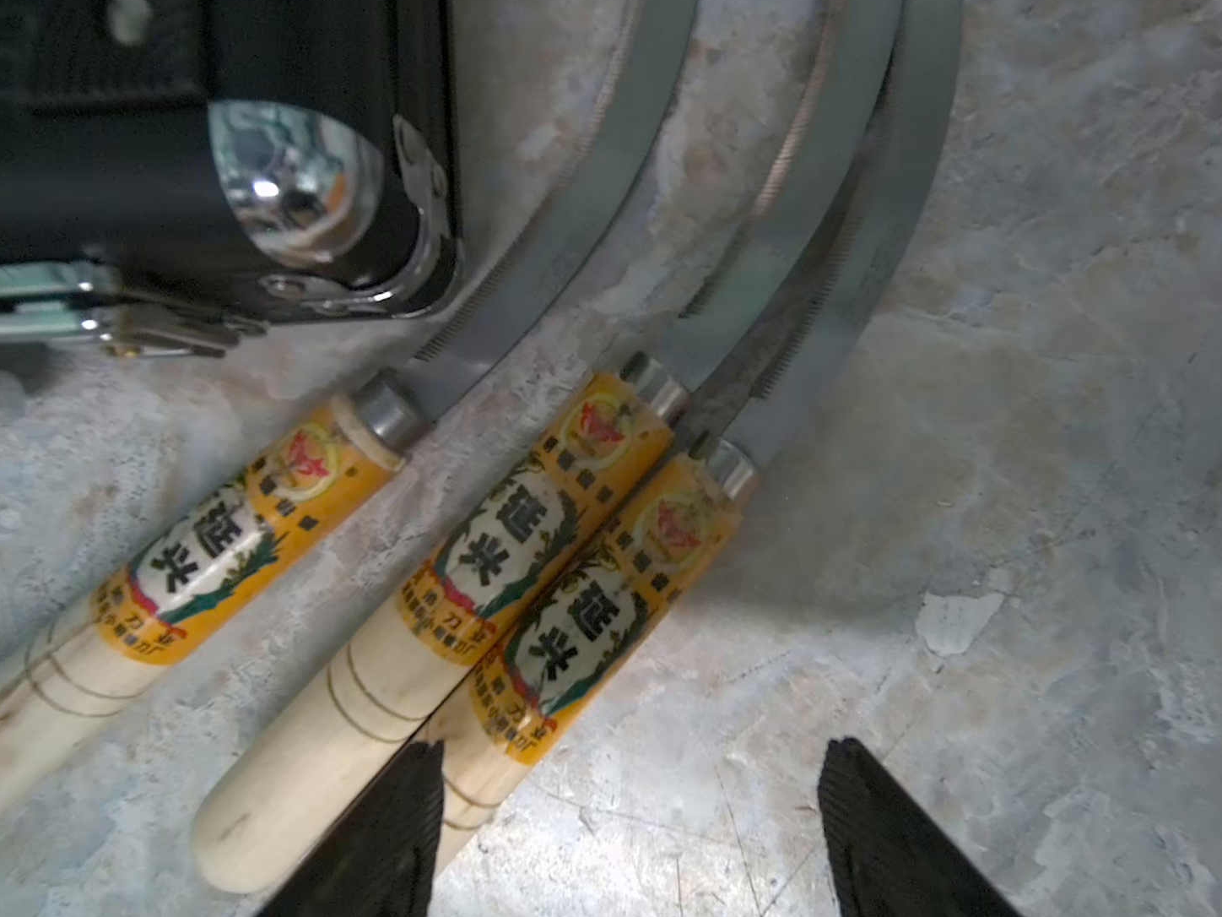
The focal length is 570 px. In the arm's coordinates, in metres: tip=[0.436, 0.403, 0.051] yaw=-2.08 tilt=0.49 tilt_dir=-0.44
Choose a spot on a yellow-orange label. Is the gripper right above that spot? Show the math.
Yellow-orange label: pixel (218, 561)
Spot straight below the gripper: (630, 676)
Gap right in the picture ~ -0.086 m
Gap up in the picture ~ 0.027 m
Picture right, in the arm's axes = (cos(yaw), sin(yaw)) = (cos(-2.08), sin(-2.08)) = (-0.487, -0.873)
Picture up, in the arm's axes = (-sin(yaw), cos(yaw)) = (0.873, -0.487)
Move = gap right * picture right + gap up * picture up = -0.086 * (-0.487, -0.873) + 0.027 * (0.873, -0.487) = (0.065, 0.062) m
Goal = tip + move = (0.436, 0.403) + (0.065, 0.062) = (0.501, 0.465) m
Distance to move = sqrt(0.065**2 + 0.062**2) = 0.090 m
Lined up (within 0.02 m)? 0.090 >= 0.02, so no
